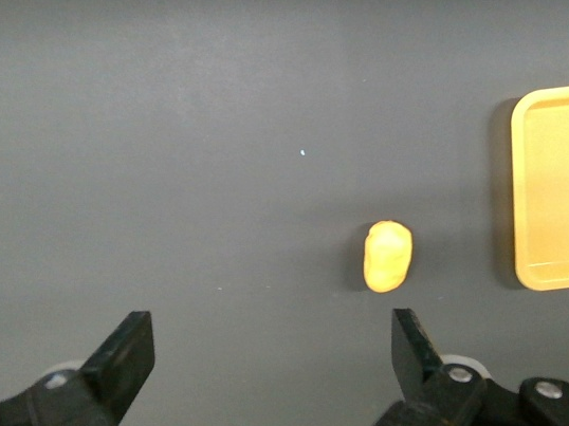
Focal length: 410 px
the potato at (387, 256) along-axis distance ahead of gripper: 34.2 cm
end effector lateral offset to the potato at (387, 256): right by 11.9 cm
